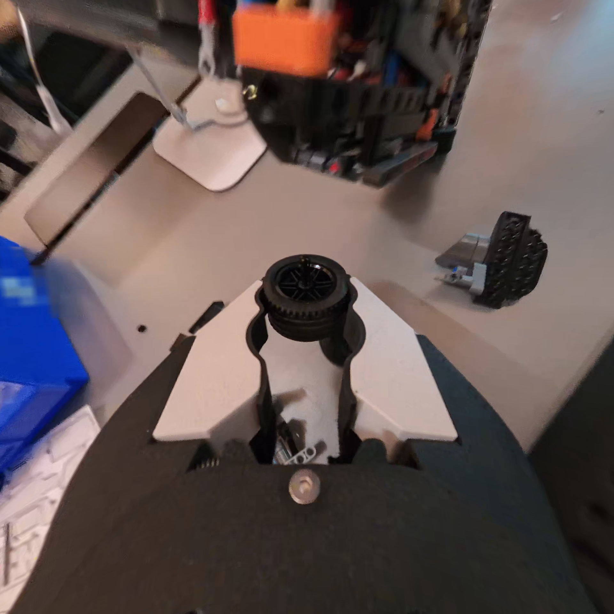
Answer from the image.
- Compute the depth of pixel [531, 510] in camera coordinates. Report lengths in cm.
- 4.9 cm
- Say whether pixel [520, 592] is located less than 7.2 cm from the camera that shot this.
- yes
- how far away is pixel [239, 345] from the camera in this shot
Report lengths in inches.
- 3.4 in
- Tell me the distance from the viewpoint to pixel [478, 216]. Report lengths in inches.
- 7.9 in
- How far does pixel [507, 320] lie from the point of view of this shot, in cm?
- 17.6 cm
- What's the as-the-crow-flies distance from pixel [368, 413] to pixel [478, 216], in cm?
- 20.3 cm
